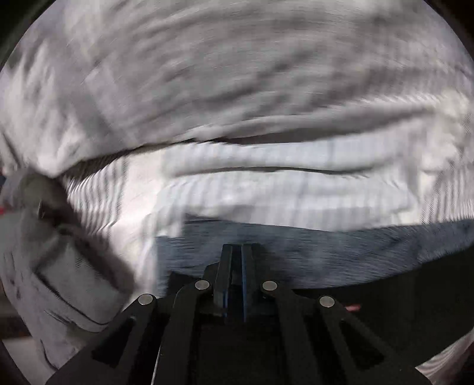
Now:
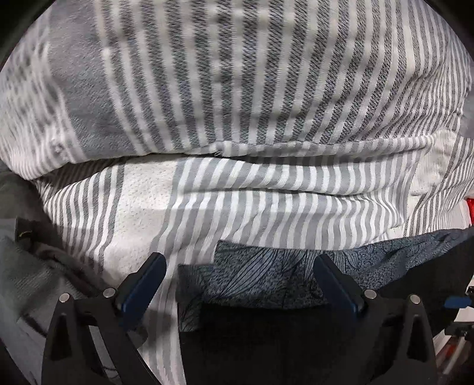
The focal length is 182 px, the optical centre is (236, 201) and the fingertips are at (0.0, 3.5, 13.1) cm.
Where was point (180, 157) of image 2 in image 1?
[168, 146]
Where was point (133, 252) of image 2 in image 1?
[132, 228]
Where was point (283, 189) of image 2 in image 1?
[261, 166]
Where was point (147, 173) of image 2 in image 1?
[144, 162]
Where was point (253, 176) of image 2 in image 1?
[227, 157]
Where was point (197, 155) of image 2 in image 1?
[181, 142]
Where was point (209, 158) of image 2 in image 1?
[191, 144]
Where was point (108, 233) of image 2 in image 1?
[114, 214]
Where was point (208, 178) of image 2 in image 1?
[188, 162]
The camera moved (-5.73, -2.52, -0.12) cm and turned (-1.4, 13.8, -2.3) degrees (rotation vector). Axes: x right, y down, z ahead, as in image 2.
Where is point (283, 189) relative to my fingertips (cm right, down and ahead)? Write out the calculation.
Same point in image 1: (261, 166)
Lens distortion: small
Corrected for the turn = (261, 166) rotated by (1.4, -13.8, 2.3) degrees = (218, 162)
Shift in x = 218 − 283 = -65 px
Pixels from centre = 218 − 236 = -18 px
Depth = (focal length × move right − pixels from centre × move ahead) ÷ shift = (182 × (-5.73) − (-18) × (-0.12)) ÷ (-65) = (-1042.86 − 2.16) ÷ (-65) = -1045.02 ÷ (-65) = 16.1 cm
Right of the camera ≈ 4.3 cm
Down from the camera ≈ -1.1 cm
From the fingertips = (right, down, depth) − fingertips = (4.3, -1.1, 16.1) − (0.0, 3.5, 13.1) = (4.3, -4.6, 3.0) cm
Between the fingers? no
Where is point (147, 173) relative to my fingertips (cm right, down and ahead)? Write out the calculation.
Same point in image 1: (144, 162)
Lens distortion: too large to triangulate
Estimated depth ≈ 14.6 cm
Right of the camera ≈ -7.9 cm
Down from the camera ≈ -2.5 cm
From the fingertips = (right, down, depth) − fingertips = (-7.9, -2.5, 14.6) − (0.0, 3.5, 13.1) = (-7.9, -6.0, 1.5) cm
Between the fingers? no
